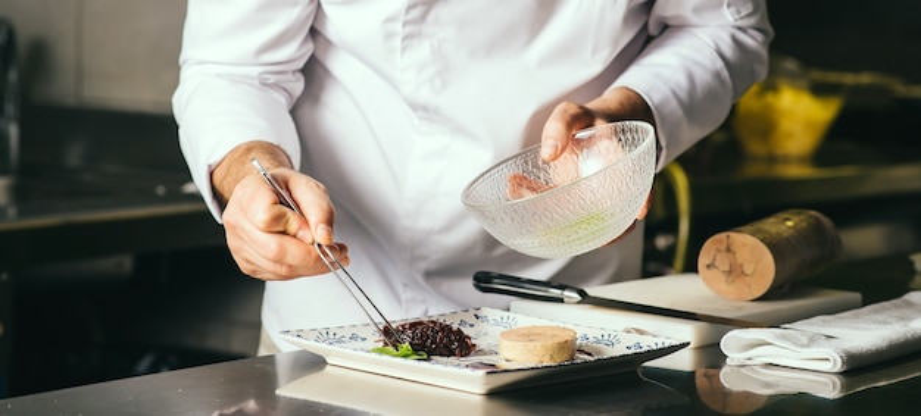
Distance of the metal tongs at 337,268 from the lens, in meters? That's 1.953 m.
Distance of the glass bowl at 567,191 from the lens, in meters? That's 1.906 m.
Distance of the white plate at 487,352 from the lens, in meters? That's 1.973 m.
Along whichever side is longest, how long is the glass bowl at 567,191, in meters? Maybe 0.165 m.
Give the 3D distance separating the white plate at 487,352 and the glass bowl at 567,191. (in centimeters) I'd say 17.2 cm.
